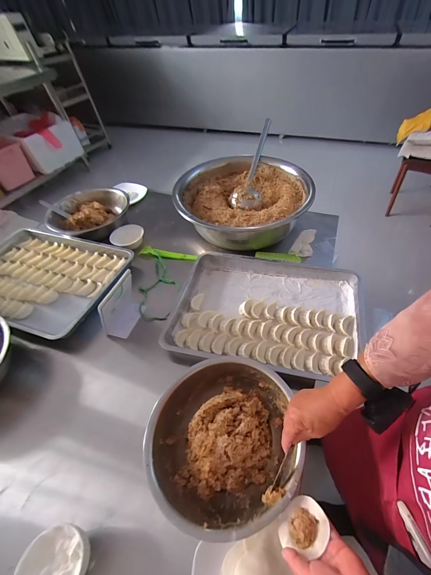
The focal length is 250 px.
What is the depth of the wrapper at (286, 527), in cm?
37.2
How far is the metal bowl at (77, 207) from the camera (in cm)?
96.6
